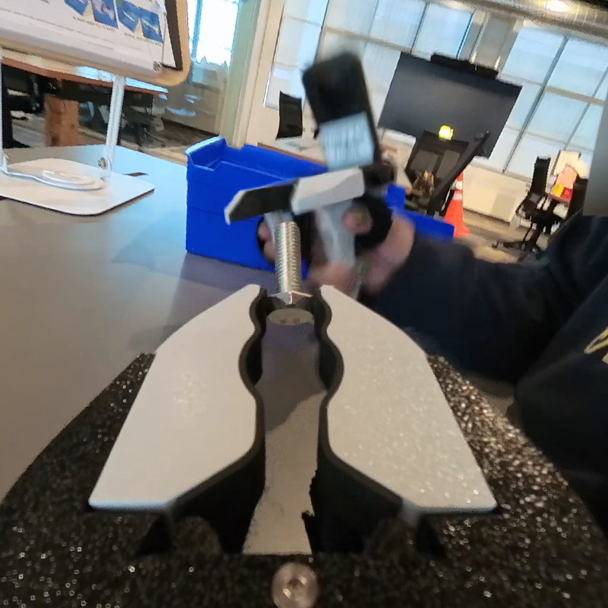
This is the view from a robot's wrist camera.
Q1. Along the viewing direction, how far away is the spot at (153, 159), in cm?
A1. Around 81.6 cm.

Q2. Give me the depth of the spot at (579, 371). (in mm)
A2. Around 255 mm.

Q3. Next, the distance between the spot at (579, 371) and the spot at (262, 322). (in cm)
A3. Somewhere around 23.8 cm.

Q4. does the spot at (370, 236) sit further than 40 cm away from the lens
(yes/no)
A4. no

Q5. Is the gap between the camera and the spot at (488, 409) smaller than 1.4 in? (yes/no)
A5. no

